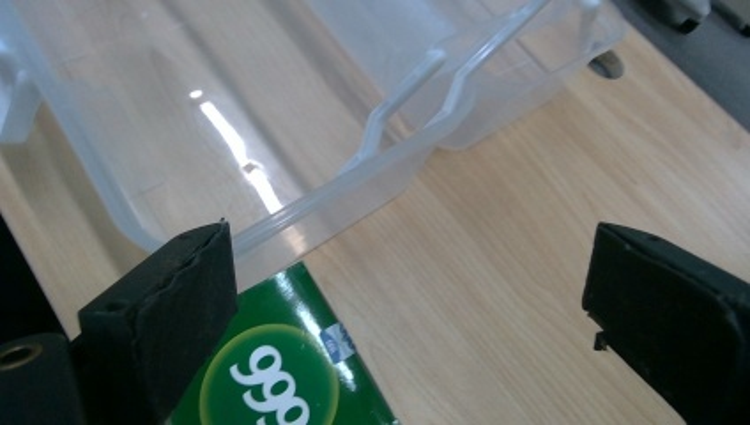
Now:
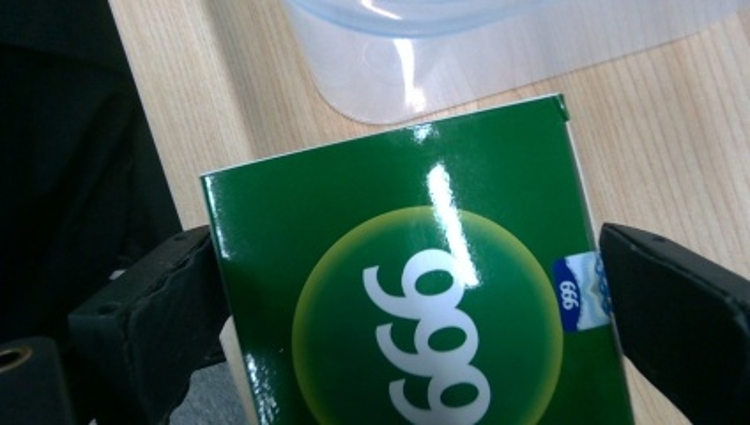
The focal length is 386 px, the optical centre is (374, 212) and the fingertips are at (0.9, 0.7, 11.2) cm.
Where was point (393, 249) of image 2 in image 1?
[242, 352]
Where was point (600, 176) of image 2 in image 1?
[380, 280]
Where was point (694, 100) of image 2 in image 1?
[416, 225]
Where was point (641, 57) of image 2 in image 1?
[380, 211]
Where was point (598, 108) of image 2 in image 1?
[367, 243]
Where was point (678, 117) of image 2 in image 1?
[411, 236]
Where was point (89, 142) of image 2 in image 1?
out of view
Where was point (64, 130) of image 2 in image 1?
out of view
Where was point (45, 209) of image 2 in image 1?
out of view
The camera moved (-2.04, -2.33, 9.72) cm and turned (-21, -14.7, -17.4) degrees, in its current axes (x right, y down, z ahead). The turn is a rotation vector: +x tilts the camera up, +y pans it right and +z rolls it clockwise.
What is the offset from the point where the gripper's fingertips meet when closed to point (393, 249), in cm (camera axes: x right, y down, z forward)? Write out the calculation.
Match in image 1: (242, 352)
Lens distortion: small
Without the rotation = (242, 352) rotated by (21, 14.7, 17.4) degrees = (337, 176)
Disparity in y = 176 - 249 = -73 px
Pixels from centre = 176 - 212 = -36 px
Depth = (focal length * move down - pixels from centre * move ahead) / disparity = (386 * (-2.33) - (-36) * 9.72) / (-73) = (-899.38 - (-349.92)) / (-73) = -549.46 / (-73) = 7.5 cm
Right of the camera = (x - centre x) * depth / focal length = (393 - 374) * 7.5 / 386 = 0.4 cm
Down from the camera = (y - centre y) * depth / focal length = (249 - 212) * 7.5 / 386 = 0.7 cm
From the fingertips = (right, down, depth) - fingertips = (0.4, 0.7, 7.5) - (0.9, 0.7, 11.2) = (-0.5, 0.0, -3.7) cm
Between the fingers? maybe
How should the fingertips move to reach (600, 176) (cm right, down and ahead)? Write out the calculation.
Match in image 1: (380, 280)
Lens distortion: small
Without the rotation = (380, 280) rotated by (21, 14.7, 17.4) degrees = (482, 153)
Disparity in x = 482 - 600 = -118 px
Pixels from centre = 482 - 374 = 108 px
Depth = (focal length * move right - pixels from centre * move ahead) / disparity = (386 * (-2.04) - 108 * 9.72) / (-118) = (-787.44 - 1049.76) / (-118) = -1837.2 / (-118) = 15.6 cm
Right of the camera = (x - centre x) * depth / focal length = (600 - 374) * 15.6 / 386 = 9.1 cm
Down from the camera = (y - centre y) * depth / focal length = (176 - 212) * 15.6 / 386 = -1.5 cm
From the fingertips = (right, down, depth) - fingertips = (9.1, -1.5, 15.6) - (0.9, 0.7, 11.2) = (8.2, -2.2, 4.4) cm
Between the fingers? no
